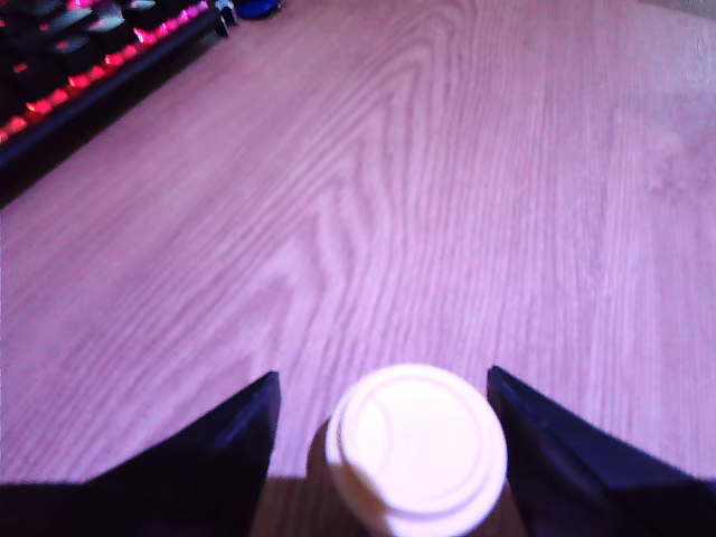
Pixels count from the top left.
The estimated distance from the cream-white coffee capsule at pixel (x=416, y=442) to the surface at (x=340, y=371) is 0.060 metres.
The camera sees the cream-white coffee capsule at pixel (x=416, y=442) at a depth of 0.100 metres.
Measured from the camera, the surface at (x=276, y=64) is 0.291 metres away.
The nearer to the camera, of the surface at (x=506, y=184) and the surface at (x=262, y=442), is the surface at (x=262, y=442).
